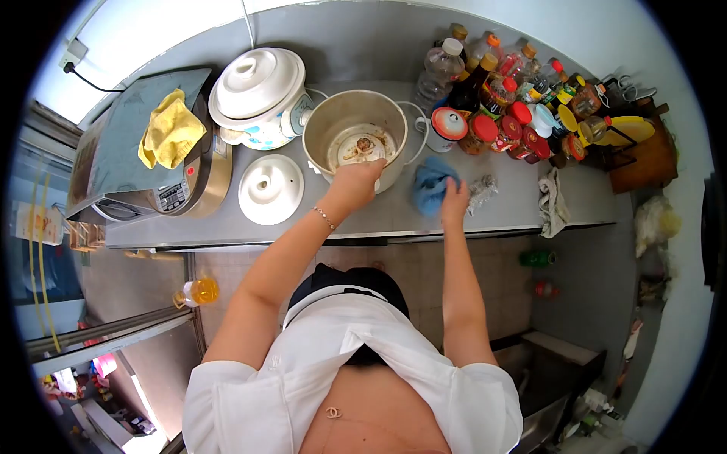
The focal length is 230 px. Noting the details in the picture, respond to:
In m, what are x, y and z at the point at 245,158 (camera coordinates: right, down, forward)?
(-0.329, -0.201, 0.555)

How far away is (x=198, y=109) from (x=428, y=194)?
546 millimetres

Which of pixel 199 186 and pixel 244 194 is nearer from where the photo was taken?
pixel 199 186

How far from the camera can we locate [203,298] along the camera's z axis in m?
1.21

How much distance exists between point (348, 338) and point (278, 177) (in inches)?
16.66

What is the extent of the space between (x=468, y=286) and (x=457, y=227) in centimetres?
11.7

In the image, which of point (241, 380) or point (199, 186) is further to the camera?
point (199, 186)

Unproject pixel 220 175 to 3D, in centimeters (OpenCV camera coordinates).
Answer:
(-34.2, -13.4, 46.2)

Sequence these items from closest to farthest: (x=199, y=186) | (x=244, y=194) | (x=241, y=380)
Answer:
(x=241, y=380) < (x=199, y=186) < (x=244, y=194)

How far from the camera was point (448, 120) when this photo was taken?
0.48m

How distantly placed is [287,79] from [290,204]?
0.959 feet

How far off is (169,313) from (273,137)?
136.1 cm

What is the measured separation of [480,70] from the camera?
0.39 m

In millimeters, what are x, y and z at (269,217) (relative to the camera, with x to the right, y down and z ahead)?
(-236, -36, 540)

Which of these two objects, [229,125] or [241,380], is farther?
[229,125]

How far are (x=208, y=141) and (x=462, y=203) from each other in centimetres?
54.9

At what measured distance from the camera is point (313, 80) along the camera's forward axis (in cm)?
57.2

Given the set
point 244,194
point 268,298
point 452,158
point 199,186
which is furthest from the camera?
point 452,158

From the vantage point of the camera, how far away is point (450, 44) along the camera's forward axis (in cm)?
33.1

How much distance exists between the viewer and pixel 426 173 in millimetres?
480

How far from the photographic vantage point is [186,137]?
0.34 meters

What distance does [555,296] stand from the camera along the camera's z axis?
1.15m

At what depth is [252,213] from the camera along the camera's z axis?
542 millimetres
